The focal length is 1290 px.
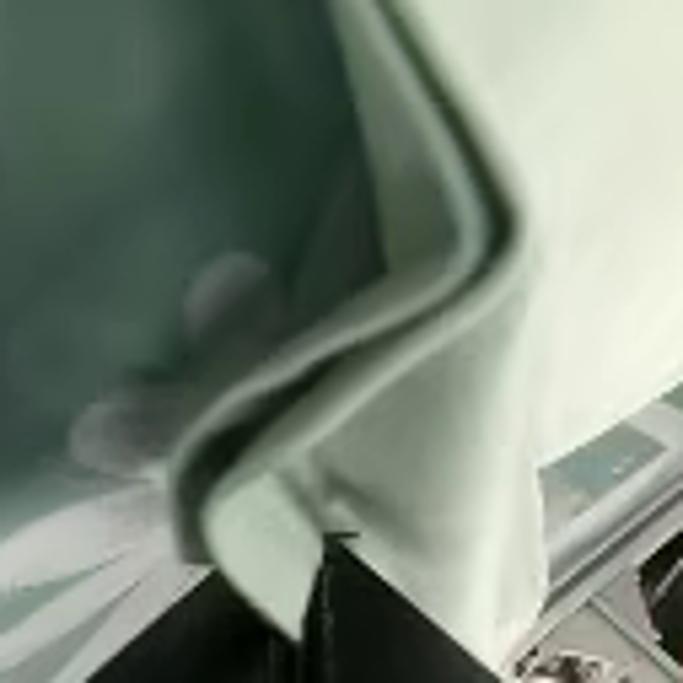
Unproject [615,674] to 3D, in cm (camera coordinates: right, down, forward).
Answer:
(10.3, 12.6, 48.4)

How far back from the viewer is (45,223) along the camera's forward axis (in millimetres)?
118

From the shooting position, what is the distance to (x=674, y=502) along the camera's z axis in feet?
1.805

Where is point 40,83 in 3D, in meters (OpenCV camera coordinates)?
(-0.025, -0.021, 0.107)

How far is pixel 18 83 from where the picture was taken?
10.5cm

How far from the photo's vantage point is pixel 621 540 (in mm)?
518

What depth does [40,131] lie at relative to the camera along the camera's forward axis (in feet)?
0.362

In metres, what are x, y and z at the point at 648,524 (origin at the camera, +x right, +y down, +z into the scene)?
(0.127, 0.076, 0.536)

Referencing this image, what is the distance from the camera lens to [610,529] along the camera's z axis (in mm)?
501

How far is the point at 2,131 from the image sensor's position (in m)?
0.107

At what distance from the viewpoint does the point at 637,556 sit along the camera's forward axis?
1.738 feet

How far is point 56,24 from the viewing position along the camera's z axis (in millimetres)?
104
